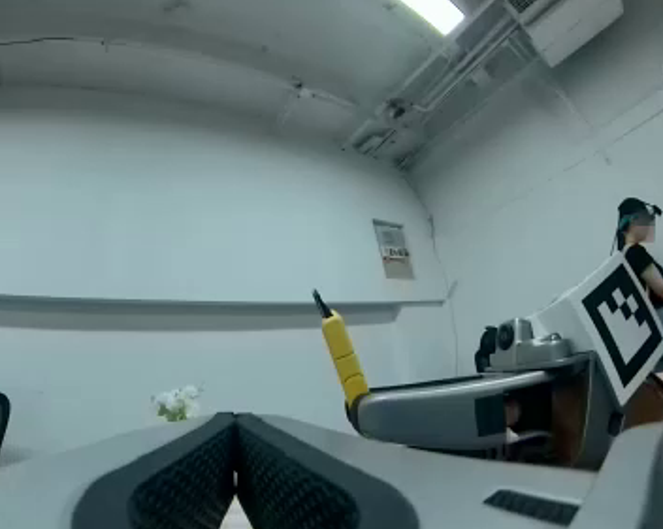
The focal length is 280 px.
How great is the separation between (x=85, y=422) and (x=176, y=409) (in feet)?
2.939

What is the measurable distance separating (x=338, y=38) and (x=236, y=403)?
2.826m

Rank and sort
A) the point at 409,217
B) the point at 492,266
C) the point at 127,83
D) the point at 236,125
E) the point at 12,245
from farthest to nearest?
the point at 409,217
the point at 492,266
the point at 236,125
the point at 127,83
the point at 12,245

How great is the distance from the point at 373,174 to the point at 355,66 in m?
1.105

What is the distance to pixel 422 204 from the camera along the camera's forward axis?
3486mm

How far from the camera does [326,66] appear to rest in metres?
2.283

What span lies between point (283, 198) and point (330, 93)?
1056mm

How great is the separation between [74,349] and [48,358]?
0.517 ft

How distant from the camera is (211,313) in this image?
5.250ft

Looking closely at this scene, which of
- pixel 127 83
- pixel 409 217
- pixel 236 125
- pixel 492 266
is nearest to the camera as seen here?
pixel 127 83

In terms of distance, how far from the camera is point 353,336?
2.232 meters

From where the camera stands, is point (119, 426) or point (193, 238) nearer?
point (119, 426)

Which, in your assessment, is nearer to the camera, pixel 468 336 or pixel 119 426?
pixel 119 426

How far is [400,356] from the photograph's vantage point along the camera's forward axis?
2482 mm

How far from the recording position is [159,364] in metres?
1.303

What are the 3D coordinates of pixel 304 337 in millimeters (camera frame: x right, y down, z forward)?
(-175, 512, 1955)

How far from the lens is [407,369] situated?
2484 millimetres

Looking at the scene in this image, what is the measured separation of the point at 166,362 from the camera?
133.0 cm

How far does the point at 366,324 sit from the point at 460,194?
5.920ft

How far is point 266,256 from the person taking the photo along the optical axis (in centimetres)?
185.1

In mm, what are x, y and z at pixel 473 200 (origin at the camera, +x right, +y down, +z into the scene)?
(1484, -646, 2977)

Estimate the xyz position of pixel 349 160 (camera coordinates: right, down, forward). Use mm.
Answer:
(215, -1058, 2931)

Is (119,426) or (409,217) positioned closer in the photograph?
(119,426)
